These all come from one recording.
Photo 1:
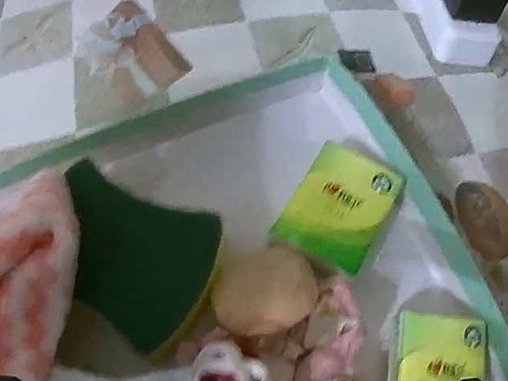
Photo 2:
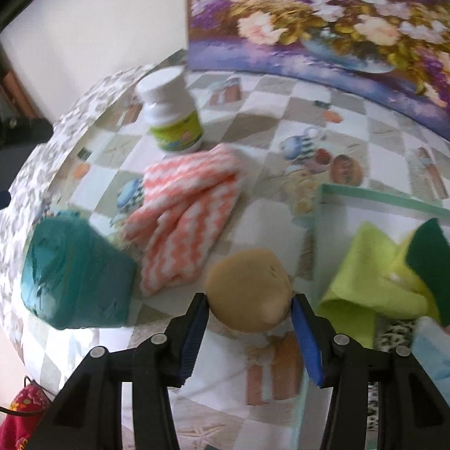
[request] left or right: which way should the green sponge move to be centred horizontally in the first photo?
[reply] Right
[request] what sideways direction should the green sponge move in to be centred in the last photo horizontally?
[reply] Left
